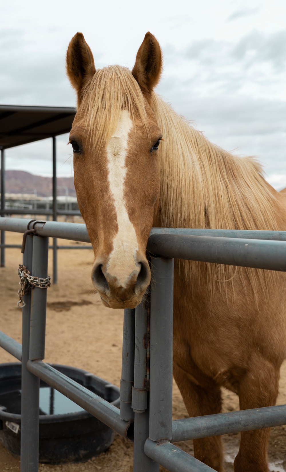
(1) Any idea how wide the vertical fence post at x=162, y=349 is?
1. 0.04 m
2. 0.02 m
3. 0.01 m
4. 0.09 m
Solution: 1. 0.04 m
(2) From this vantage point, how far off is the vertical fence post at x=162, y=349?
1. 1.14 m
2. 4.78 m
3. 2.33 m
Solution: 1. 1.14 m
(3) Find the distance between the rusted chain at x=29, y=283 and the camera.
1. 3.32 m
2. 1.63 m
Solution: 2. 1.63 m
